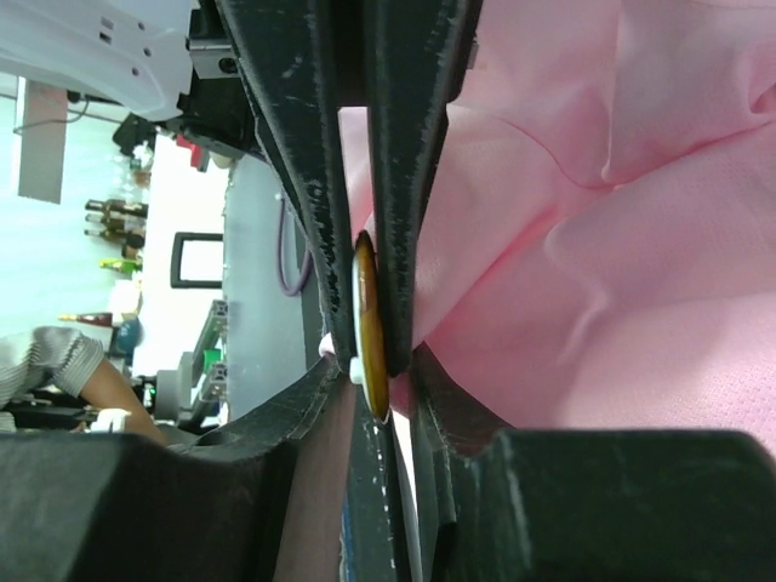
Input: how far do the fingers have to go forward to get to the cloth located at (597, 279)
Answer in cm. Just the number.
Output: 2.6
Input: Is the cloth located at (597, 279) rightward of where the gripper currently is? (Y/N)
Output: Y
